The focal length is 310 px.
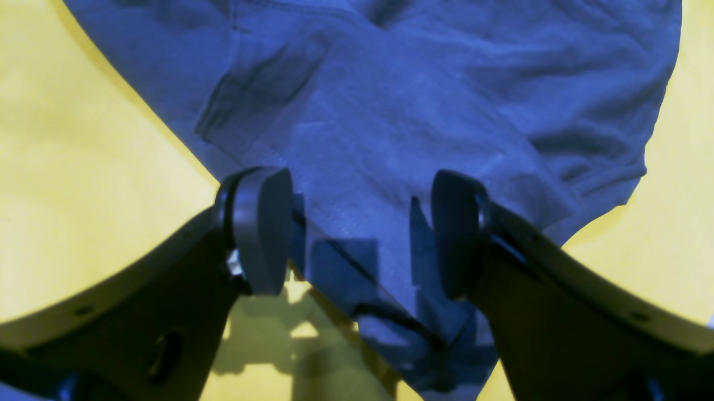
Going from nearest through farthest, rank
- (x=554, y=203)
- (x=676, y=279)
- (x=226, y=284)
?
(x=226, y=284) → (x=554, y=203) → (x=676, y=279)

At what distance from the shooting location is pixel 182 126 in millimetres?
136

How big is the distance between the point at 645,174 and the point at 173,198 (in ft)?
0.991

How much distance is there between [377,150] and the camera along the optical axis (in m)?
0.155

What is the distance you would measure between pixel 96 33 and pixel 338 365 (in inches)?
8.37

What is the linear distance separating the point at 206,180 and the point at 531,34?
0.673 feet

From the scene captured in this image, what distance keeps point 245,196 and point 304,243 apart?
0.261 feet

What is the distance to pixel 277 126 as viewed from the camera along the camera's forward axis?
139 mm

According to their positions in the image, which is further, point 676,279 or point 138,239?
point 676,279

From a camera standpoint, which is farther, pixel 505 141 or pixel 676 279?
pixel 676 279

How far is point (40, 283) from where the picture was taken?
151mm

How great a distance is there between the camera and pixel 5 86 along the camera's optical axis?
0.144 m

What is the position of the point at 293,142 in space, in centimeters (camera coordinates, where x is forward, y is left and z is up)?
(13.9, 3.0, 2.6)

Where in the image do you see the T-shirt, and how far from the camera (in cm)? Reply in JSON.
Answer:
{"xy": [390, 111], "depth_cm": 15.7}

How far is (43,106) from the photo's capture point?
14.8 centimetres

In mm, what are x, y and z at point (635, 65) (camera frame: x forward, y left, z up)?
(191, -175, 86)

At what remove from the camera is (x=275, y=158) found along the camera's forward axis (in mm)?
139

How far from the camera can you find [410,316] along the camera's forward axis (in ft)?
0.499
